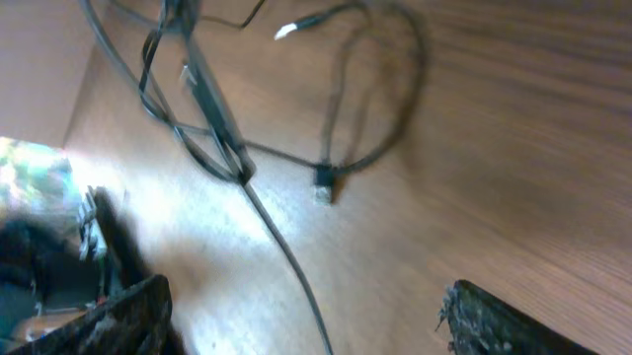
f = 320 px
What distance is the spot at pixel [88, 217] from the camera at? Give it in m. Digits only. 0.47
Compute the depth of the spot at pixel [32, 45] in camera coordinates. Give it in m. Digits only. 0.67
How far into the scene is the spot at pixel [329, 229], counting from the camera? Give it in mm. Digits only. 224
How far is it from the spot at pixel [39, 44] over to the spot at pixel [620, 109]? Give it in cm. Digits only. 94
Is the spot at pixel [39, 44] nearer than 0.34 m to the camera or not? Nope.
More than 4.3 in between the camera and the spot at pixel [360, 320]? Yep.
